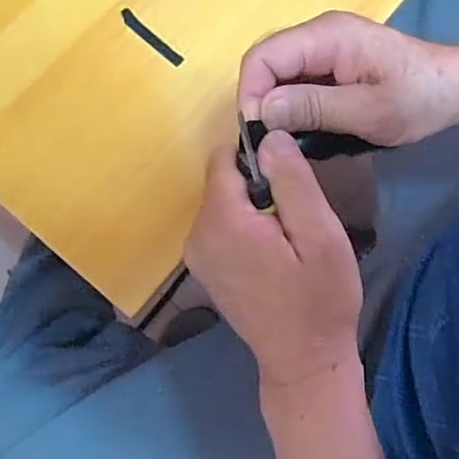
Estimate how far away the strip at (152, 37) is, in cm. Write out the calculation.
Edge pixels: (121, 11), (181, 65)
Physical size ~ 6.0 cm
Size in pixels = sqrt((181 - 121)**2 + (65 - 11)**2) = 81 px
Focal length ~ 570 px
Depth = focal length * physical size / size in pixels = 570 * 6.0 / 81 = 42.2 cm
